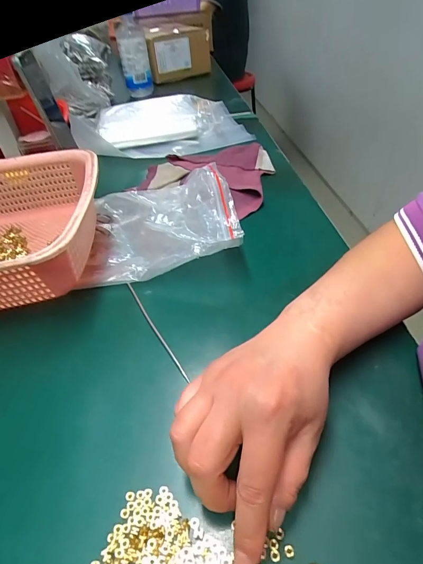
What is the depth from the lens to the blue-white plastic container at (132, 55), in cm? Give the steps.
Edge pixels: (125, 14), (143, 98)
Actual size across the line of sight ≈ 22.9 cm
Apparent size = sqrt((143 - 125)^2 + (98 - 14)^2) = 86 px
Focal length ≈ 330 px
Depth = focal length * actual size / apparent size = 330 * 22.9 / 86 = 87.9 cm
